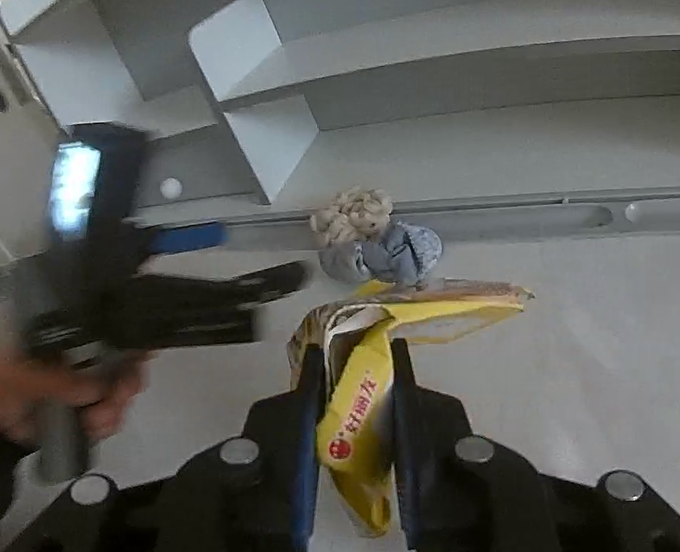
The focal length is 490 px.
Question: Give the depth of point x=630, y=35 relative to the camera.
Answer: approximately 26.2 centimetres

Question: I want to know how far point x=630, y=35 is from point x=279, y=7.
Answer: approximately 37.0 centimetres

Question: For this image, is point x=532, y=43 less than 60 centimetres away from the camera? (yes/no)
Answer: yes

